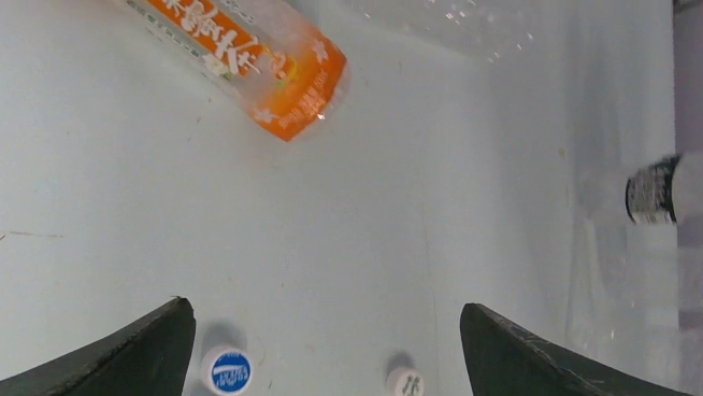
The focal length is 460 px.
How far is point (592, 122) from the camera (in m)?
0.516
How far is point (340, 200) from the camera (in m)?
0.340
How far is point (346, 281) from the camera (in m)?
0.341
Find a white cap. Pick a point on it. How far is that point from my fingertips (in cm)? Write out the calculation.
Where the fingertips would meet: pixel (323, 314), depth ≈ 14.9 cm
White cap: pixel (225, 363), depth ≈ 27.8 cm
Forward = object depth - fingertip depth = 27.8 - 14.9 = 12.9 cm
Right of the fingertips ≈ -6.1 cm
Down from the fingertips ≈ 4.5 cm
Total distance = √(forward² + right² + down²) = √(12.9² + (-6.1)² + 4.5²) = 15.0 cm
